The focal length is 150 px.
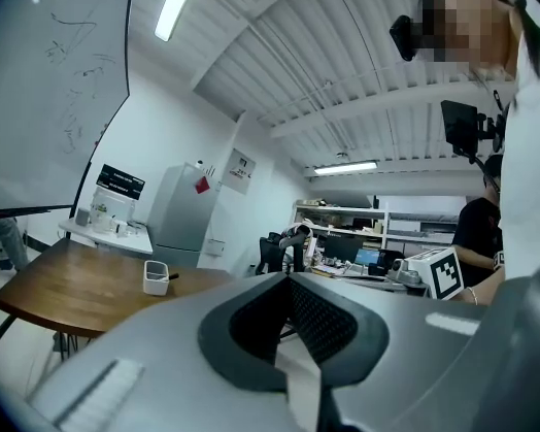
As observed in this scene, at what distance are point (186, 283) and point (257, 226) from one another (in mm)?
2046

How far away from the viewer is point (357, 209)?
2759 mm

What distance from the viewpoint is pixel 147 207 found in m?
1.678

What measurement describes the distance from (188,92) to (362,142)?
9.749 feet

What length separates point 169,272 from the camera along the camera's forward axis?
743mm

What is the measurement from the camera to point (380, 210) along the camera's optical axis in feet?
7.774

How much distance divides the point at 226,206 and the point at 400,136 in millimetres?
2948

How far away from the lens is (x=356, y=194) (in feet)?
11.349

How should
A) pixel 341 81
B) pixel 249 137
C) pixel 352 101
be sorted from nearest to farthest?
1. pixel 341 81
2. pixel 352 101
3. pixel 249 137

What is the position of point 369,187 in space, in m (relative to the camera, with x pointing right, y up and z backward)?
(2.219, 0.615, -3.022)

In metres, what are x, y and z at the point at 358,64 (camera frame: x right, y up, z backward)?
(0.910, 1.602, -1.037)

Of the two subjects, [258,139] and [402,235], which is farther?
[402,235]

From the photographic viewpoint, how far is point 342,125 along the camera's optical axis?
79.23 inches

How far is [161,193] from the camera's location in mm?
1594

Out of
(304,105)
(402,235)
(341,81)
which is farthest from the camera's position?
(402,235)

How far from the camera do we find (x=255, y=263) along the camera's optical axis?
9.153 ft

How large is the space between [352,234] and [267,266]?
5.384 feet

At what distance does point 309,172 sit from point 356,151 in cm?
143.0

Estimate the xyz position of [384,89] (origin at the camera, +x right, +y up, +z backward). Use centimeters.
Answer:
(132.2, 146.3, -116.9)

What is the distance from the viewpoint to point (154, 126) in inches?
62.38

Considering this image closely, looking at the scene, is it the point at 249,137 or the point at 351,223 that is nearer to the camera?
the point at 249,137

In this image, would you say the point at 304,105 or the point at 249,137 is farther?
the point at 249,137

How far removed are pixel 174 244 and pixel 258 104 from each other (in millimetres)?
2322
